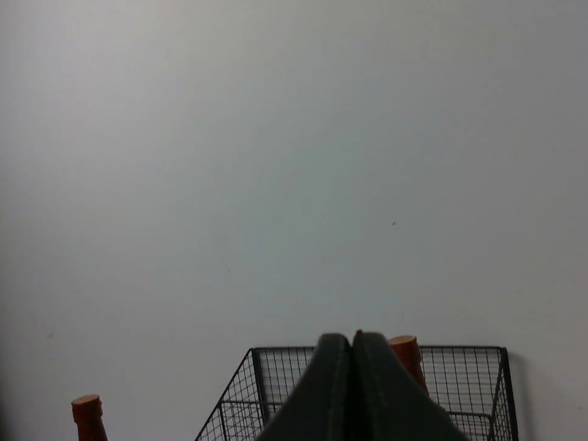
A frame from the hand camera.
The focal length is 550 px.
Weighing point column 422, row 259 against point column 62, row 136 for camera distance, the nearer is point column 422, row 259.
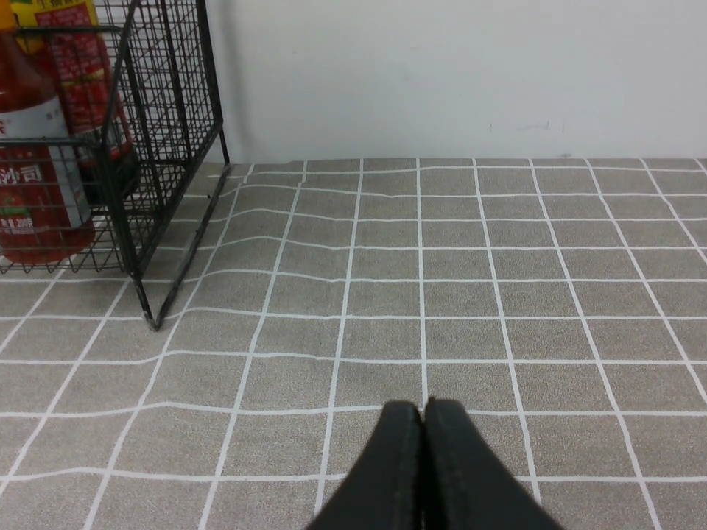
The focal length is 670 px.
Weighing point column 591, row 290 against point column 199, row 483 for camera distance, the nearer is point column 199, row 483.
